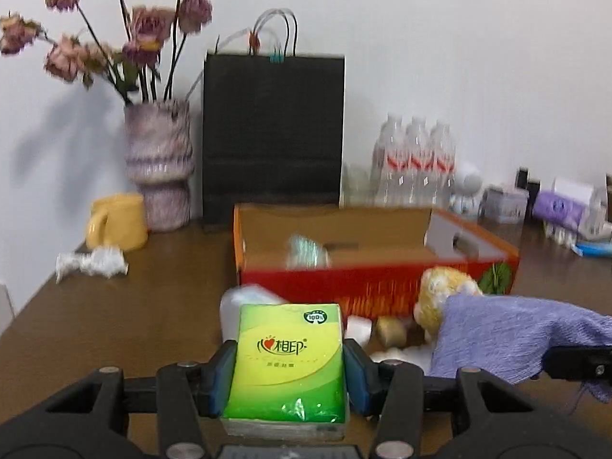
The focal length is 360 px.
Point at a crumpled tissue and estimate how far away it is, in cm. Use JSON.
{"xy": [92, 262], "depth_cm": 45.9}
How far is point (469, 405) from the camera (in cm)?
7.4
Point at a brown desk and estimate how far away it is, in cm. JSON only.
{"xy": [140, 293], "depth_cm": 41.9}
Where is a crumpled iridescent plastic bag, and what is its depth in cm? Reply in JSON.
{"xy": [305, 250], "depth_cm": 38.1}
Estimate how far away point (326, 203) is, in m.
0.673
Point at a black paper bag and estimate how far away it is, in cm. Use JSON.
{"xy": [274, 135], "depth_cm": 61.6}
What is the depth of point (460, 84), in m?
0.734
